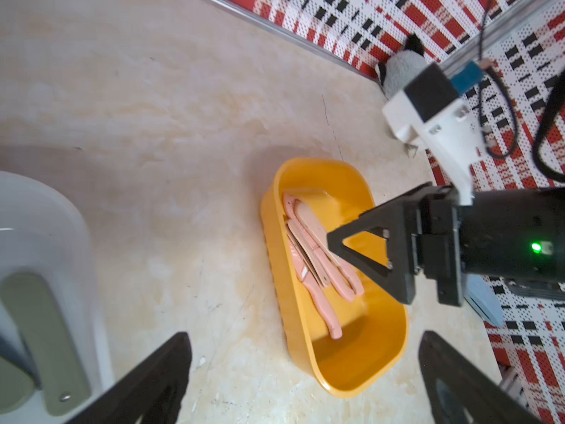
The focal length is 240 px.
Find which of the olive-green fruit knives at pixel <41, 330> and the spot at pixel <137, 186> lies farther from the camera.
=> the spot at pixel <137, 186>
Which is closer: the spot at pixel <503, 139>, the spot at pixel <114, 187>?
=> the spot at pixel <114, 187>
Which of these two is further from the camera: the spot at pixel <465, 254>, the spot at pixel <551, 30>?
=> the spot at pixel <551, 30>
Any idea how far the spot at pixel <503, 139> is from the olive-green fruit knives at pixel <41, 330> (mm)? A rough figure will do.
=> 838 mm
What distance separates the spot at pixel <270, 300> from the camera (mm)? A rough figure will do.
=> 285 mm
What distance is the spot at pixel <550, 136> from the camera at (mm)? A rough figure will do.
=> 468 mm
